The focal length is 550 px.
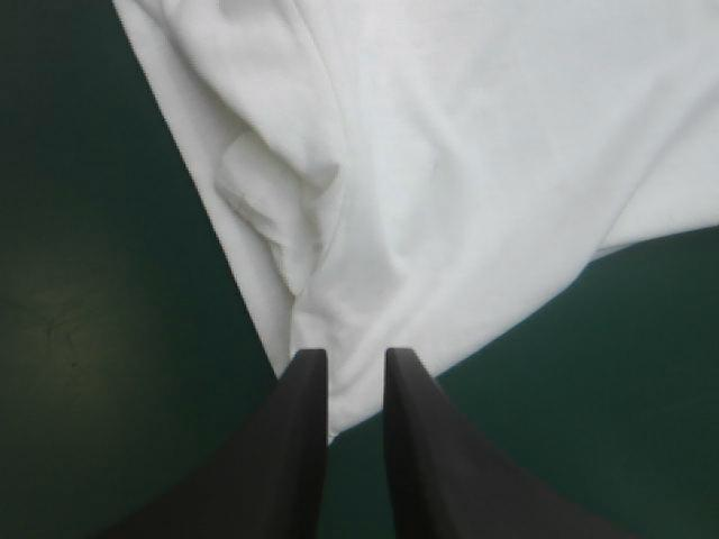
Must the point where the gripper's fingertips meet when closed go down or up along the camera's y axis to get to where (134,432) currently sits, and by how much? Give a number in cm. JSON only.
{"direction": "down", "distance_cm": 5.4}

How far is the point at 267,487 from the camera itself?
0.068 metres

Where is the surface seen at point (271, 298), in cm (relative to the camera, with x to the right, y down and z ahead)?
(-3.8, 2.5, 25.0)

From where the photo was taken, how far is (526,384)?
0.272 meters

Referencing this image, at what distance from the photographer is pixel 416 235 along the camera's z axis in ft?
0.853

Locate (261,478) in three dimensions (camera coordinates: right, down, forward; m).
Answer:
(-0.012, 0.030, 0.071)

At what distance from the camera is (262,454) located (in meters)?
0.077

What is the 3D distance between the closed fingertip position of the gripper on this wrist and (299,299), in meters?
0.111

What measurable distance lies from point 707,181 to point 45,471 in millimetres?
336

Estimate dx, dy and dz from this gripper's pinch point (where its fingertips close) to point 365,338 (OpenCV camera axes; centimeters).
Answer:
(0.3, 1.2, 12.7)

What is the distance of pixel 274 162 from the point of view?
0.232 metres

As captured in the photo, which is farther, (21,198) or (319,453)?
(21,198)

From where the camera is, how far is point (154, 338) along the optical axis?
0.247m

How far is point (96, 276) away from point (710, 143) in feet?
0.962

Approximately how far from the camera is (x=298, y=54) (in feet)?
0.697

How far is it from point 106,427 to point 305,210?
0.132m

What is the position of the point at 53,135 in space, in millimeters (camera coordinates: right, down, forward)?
(-126, -45, 234)

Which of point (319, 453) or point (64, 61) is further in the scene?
point (64, 61)

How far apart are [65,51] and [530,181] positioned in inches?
8.31

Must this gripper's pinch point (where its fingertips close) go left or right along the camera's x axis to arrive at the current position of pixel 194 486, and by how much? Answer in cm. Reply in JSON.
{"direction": "left", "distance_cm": 2.1}

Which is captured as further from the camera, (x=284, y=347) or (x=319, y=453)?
(x=284, y=347)

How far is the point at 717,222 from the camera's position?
0.277 meters

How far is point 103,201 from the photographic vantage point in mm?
239

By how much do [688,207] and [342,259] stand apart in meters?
0.176
